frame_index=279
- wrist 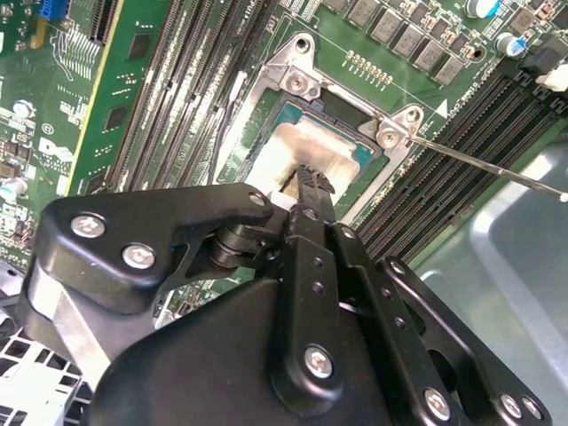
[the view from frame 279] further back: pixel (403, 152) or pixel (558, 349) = Pixel (403, 152).
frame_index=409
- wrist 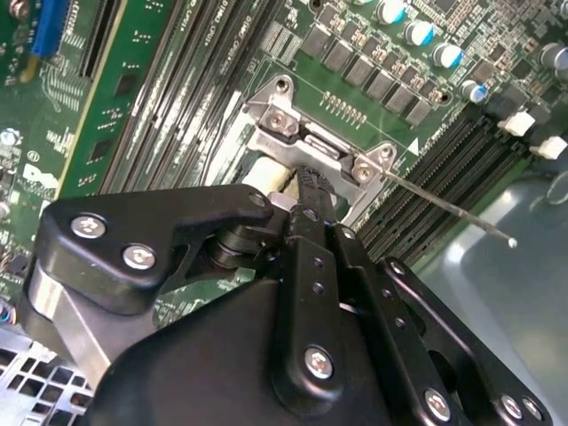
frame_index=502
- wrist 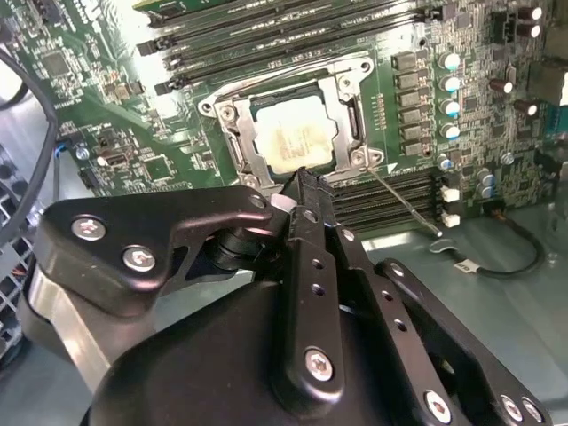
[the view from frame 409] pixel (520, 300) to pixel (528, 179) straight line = 2.3 inches.
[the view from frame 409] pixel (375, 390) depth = 2.8 inches.
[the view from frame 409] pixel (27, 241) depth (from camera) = 7.4 inches.
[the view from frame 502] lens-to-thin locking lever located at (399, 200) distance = 9.3 inches.
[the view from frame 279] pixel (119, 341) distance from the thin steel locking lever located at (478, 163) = 4.5 inches.
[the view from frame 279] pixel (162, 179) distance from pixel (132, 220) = 3.8 inches.
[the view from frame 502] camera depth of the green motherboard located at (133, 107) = 8.2 inches.
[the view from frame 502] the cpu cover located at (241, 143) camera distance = 8.4 inches.
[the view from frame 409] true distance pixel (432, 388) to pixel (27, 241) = 8.1 inches.
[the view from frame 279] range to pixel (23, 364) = 9.0 inches.
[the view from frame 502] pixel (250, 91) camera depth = 7.9 inches.
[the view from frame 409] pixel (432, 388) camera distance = 2.7 inches.
